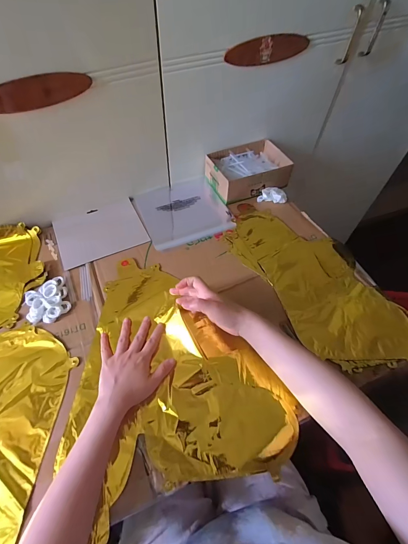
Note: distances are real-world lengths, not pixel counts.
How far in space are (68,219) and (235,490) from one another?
659mm

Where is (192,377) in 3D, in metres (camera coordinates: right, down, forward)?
(-0.022, 0.173, 0.477)

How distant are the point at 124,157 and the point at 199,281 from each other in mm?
408

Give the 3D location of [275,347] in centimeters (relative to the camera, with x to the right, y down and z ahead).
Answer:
(10.3, 10.9, 43.0)

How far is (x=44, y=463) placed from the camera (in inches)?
15.75

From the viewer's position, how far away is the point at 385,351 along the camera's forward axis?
520 mm

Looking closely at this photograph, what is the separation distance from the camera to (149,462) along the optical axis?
1.356ft

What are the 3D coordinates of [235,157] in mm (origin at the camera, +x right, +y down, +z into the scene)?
(79, -303, 737)

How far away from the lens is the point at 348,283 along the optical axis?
1.932 feet

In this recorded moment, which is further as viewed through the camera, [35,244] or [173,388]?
[35,244]

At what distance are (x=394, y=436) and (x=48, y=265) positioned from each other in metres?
0.631

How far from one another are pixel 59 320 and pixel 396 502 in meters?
0.525

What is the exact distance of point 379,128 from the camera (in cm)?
116.2

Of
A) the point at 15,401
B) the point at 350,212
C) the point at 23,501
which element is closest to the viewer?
the point at 23,501

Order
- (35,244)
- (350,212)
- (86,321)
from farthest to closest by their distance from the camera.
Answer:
(350,212) > (35,244) > (86,321)

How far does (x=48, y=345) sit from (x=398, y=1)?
153.1 centimetres

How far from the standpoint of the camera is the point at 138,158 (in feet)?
2.276

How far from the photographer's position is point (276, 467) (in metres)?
0.432

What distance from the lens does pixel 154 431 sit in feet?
1.415

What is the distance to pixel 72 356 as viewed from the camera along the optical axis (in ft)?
1.573

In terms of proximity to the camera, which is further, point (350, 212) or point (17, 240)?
point (350, 212)

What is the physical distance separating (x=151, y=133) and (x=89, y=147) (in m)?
0.154

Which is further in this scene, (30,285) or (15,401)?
(30,285)
